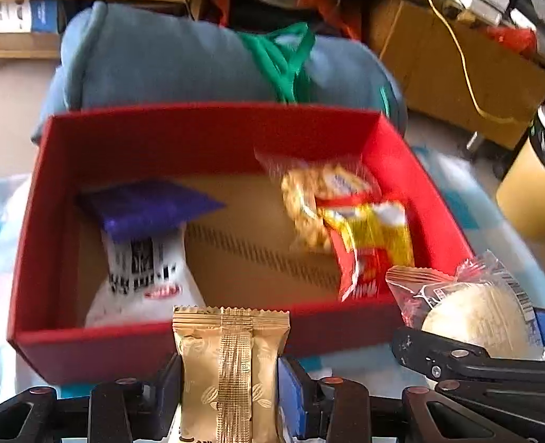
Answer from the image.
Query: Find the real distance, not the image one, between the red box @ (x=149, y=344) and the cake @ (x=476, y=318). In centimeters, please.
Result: About 15.1 centimeters, straight-line.
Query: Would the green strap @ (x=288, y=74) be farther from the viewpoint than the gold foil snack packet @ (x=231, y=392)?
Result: Yes.
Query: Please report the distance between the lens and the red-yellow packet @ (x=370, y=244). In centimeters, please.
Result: 26.0 centimeters.
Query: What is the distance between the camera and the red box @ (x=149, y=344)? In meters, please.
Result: Estimated at 0.178 meters.
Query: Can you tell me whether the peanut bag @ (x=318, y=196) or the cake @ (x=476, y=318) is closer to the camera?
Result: The cake sits closer.
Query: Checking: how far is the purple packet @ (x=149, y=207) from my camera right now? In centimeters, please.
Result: I'd estimate 24.1 centimeters.
